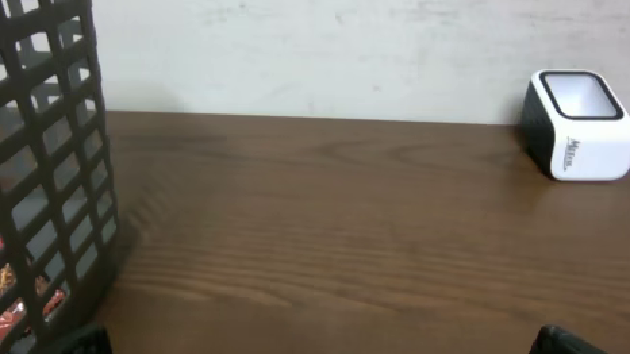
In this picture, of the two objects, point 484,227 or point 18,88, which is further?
point 484,227

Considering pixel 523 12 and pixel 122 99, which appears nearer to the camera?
pixel 523 12

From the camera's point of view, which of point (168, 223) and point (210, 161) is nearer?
point (168, 223)

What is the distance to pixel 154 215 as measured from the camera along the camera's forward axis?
41.8 cm

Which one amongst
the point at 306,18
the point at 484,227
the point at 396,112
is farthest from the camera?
the point at 396,112

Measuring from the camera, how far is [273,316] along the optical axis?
0.312m

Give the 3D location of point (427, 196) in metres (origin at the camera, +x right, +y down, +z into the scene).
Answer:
(0.114, 0.020, 0.442)

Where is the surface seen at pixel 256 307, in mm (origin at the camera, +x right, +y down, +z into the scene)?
(-43, 96, 320)

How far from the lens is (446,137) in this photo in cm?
55.9

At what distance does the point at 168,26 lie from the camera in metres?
0.575

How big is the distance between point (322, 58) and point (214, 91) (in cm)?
15.7

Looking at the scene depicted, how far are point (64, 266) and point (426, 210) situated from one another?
30.6 cm

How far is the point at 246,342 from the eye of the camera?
0.959 feet

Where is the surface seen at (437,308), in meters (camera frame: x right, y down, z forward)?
(0.090, 0.097, 0.318)

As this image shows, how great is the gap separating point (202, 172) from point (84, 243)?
0.217 metres

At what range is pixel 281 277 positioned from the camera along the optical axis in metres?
0.346

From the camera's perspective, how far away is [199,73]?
60.3 cm

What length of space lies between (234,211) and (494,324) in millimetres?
247

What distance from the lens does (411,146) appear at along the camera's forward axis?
53.7cm

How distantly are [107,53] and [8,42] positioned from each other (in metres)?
0.447

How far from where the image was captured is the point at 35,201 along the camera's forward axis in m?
0.237

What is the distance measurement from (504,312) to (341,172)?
9.01 inches

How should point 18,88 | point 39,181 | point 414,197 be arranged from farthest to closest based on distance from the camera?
point 414,197, point 39,181, point 18,88
